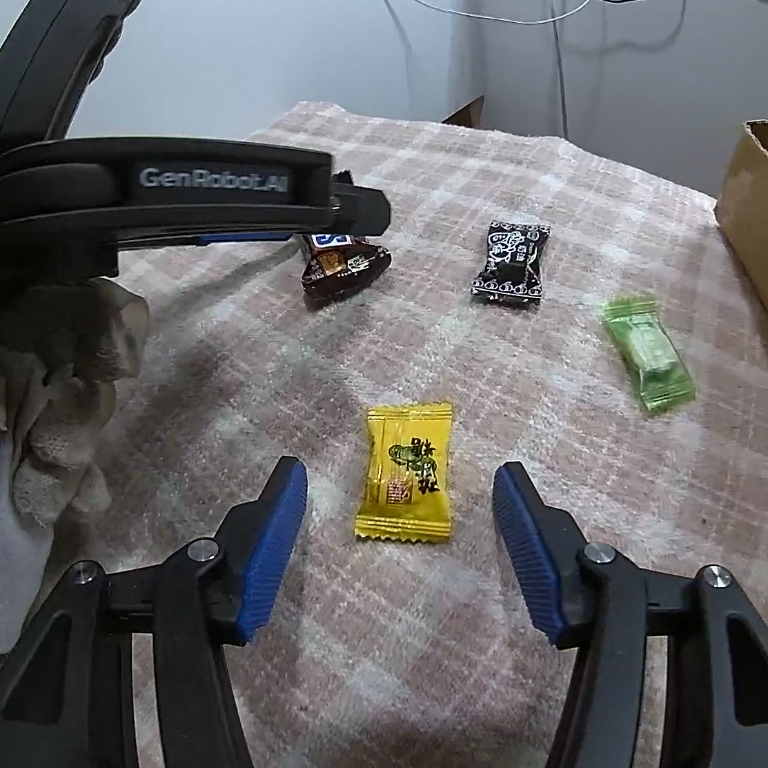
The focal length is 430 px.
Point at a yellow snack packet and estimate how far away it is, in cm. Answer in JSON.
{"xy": [406, 505], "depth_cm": 11.7}
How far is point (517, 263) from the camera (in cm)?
16.3
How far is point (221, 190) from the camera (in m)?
0.081
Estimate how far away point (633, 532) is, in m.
0.105
